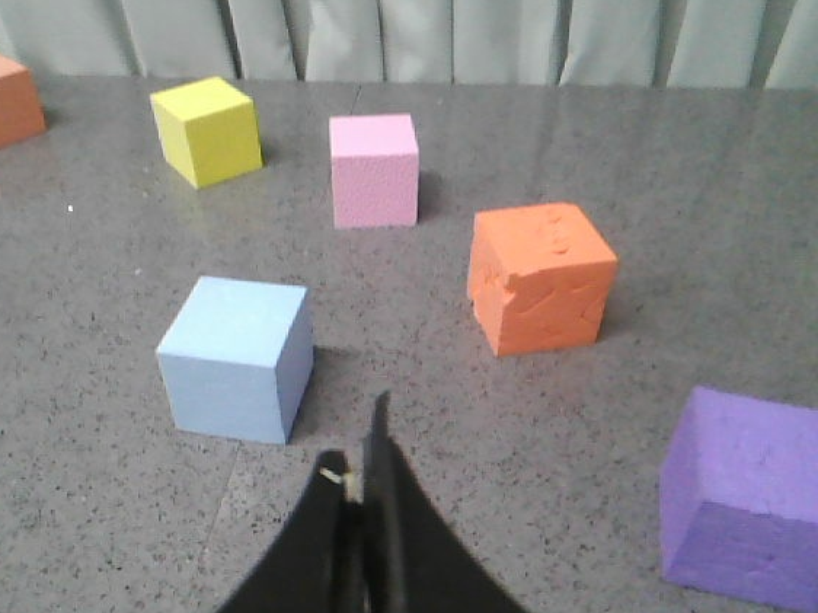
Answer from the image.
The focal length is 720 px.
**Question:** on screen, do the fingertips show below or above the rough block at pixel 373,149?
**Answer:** Below.

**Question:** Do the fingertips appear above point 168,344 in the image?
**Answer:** No.

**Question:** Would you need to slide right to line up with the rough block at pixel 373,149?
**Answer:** Yes.

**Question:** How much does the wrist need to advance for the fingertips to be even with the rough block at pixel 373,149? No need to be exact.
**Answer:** 0.40 m.

